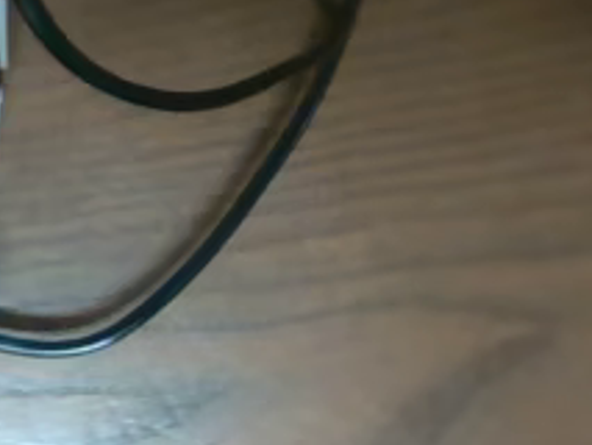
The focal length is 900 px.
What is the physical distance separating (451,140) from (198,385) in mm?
87

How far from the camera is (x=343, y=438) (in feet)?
0.79

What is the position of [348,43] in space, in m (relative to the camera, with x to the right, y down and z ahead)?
(0.011, -0.044, 0.231)

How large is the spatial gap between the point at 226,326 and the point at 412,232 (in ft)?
0.17

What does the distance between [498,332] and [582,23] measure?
0.08 meters

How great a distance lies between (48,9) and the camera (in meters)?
0.21

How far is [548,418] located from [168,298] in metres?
0.10

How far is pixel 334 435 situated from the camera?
23.9cm

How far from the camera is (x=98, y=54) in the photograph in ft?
0.71

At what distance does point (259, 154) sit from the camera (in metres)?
0.23

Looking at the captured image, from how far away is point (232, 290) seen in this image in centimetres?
23.0

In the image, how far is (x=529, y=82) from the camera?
24.2cm

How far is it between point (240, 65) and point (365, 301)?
0.220 feet

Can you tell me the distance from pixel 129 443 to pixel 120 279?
4.3 cm

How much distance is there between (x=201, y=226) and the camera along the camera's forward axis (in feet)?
0.74

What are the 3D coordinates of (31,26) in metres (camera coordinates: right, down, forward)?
(-0.064, -0.048, 0.213)

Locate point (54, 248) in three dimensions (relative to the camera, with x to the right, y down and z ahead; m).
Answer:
(-0.060, 0.006, 0.219)

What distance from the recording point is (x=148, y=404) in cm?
22.8
